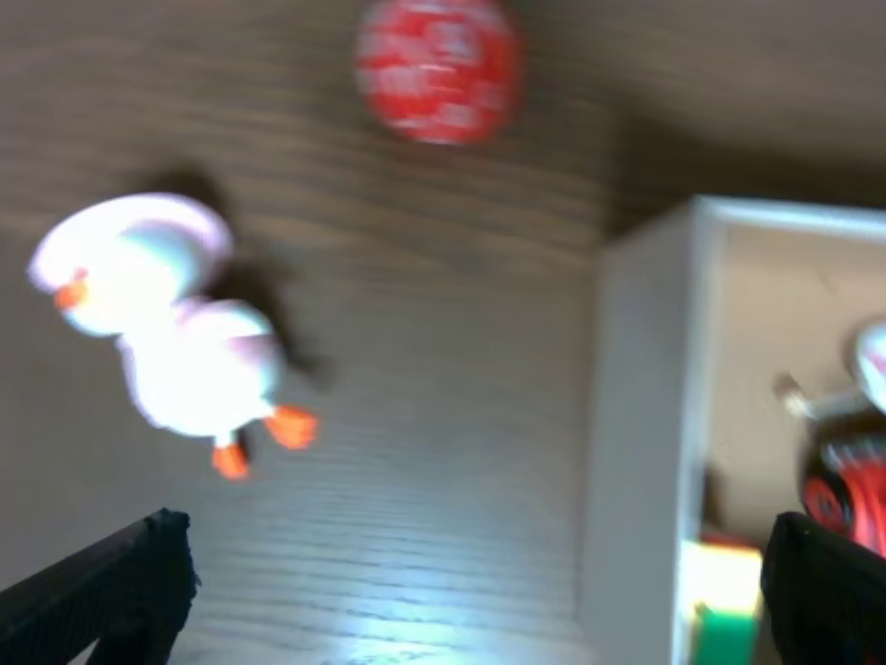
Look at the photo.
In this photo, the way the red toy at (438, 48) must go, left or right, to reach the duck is left.
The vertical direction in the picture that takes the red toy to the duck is down.
